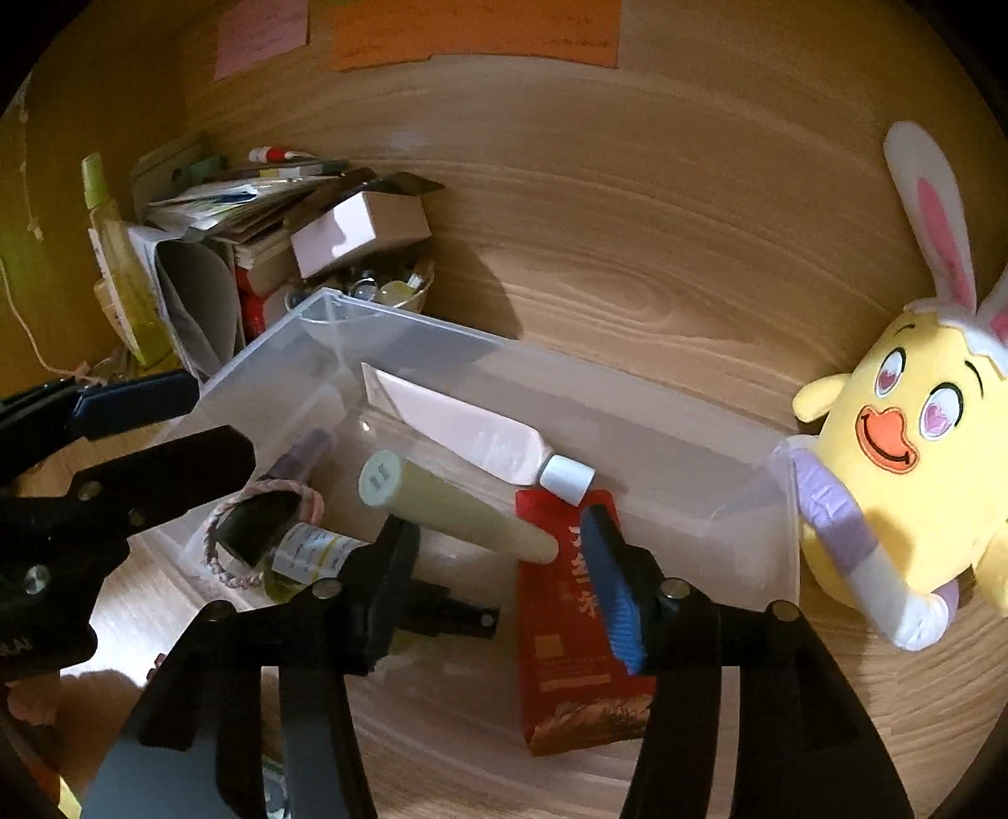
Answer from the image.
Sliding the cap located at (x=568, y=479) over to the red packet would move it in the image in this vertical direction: down.
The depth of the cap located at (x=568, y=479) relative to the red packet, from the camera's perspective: farther.
